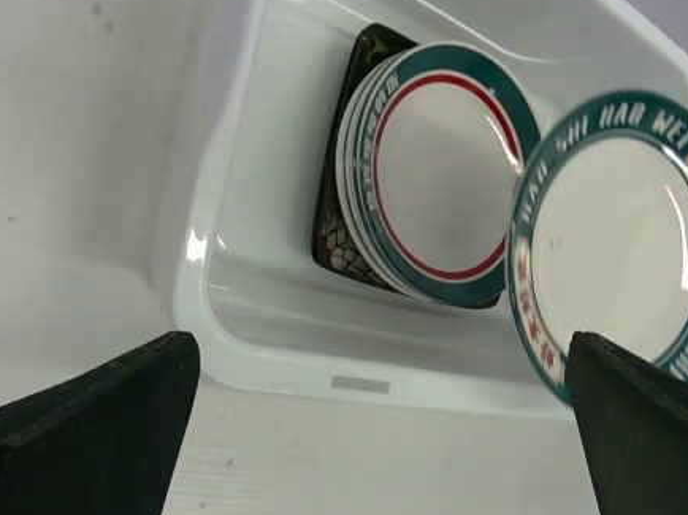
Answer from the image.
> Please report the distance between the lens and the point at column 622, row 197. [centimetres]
35.8 centimetres
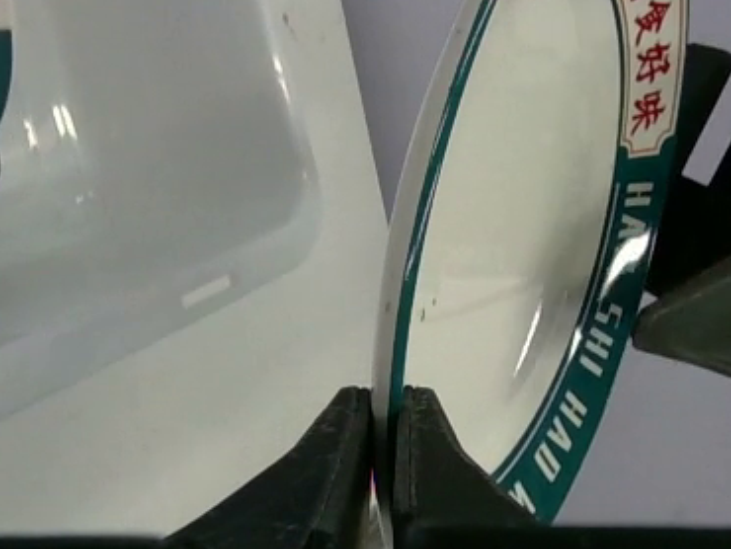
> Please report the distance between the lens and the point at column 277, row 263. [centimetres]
39.0 centimetres
